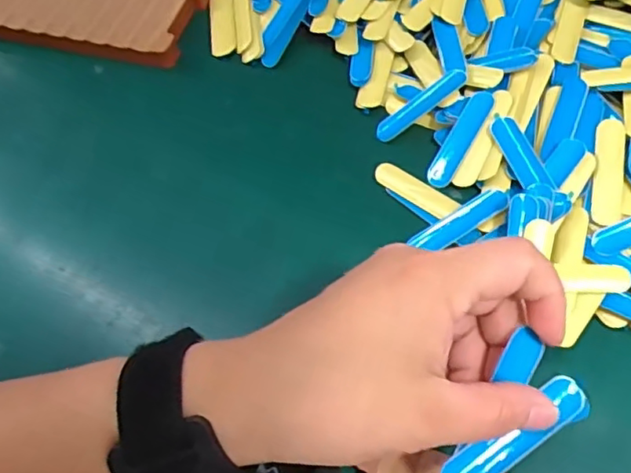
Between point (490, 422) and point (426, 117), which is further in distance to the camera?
point (426, 117)

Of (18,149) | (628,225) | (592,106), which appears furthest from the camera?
(18,149)

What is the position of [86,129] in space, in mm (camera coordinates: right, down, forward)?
(-143, -67, 386)

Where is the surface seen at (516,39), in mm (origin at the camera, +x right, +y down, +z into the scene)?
(125, -122, 357)

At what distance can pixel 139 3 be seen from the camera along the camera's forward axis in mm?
414

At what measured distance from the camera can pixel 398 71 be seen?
37.2cm

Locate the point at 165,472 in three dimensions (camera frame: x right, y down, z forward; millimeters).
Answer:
(-47, 74, 191)

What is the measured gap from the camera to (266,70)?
39.0cm

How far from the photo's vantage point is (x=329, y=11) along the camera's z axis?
387mm

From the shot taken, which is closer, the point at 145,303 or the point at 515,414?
the point at 515,414

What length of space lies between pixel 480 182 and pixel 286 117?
0.127 meters

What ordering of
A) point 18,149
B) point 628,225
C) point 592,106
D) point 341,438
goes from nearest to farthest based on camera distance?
point 341,438, point 628,225, point 592,106, point 18,149

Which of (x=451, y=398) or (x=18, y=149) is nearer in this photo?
(x=451, y=398)

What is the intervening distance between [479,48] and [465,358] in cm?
21.9

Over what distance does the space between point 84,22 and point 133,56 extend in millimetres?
47

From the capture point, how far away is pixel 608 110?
1.044 ft

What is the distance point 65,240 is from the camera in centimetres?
33.0

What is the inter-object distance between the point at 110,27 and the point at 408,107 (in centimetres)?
21.0

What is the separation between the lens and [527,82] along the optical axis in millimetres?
335

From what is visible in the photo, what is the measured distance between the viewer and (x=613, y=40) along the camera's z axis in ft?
1.143

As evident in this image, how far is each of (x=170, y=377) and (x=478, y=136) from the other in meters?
0.216

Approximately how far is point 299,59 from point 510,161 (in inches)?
6.23

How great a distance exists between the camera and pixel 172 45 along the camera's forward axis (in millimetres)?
393
